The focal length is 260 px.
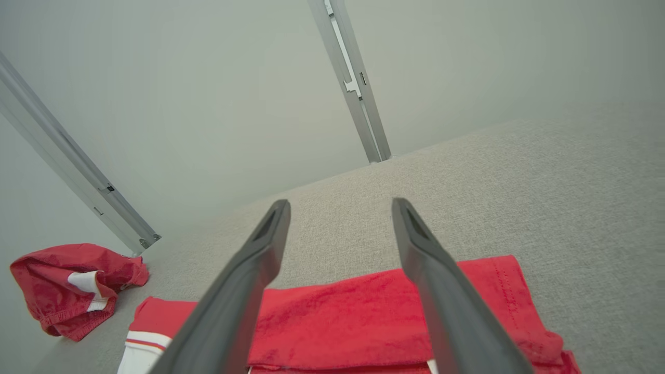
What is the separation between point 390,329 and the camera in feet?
0.67

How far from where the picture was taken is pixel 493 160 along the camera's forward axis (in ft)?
1.17

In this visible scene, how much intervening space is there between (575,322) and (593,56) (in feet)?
2.53

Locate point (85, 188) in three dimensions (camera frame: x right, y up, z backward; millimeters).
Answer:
(-884, -11, -893)

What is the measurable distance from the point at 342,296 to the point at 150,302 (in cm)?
26.7

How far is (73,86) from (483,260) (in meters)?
1.19

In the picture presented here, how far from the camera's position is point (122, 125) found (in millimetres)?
849

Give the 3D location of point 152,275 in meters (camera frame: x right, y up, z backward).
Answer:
(-0.332, -0.168, -0.468)

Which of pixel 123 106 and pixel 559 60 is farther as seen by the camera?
pixel 123 106

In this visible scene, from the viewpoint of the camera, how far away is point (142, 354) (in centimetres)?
27.7

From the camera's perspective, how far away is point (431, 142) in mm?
765

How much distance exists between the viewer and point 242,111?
2.572 ft

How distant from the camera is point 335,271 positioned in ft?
0.96

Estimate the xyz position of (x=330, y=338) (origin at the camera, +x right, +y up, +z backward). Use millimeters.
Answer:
(-1, -131, -216)

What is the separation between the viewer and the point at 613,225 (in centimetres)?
21.1

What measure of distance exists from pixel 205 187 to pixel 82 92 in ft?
1.60

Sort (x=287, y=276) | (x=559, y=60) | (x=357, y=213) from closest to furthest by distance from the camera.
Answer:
(x=287, y=276)
(x=357, y=213)
(x=559, y=60)

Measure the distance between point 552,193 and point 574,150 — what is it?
0.10 metres

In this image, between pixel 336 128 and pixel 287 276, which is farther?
pixel 336 128

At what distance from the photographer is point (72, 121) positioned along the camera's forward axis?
0.86 meters

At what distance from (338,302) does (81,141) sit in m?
1.15

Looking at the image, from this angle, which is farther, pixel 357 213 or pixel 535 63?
pixel 535 63

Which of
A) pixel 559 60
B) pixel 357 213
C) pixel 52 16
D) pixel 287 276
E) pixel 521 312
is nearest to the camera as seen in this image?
pixel 521 312
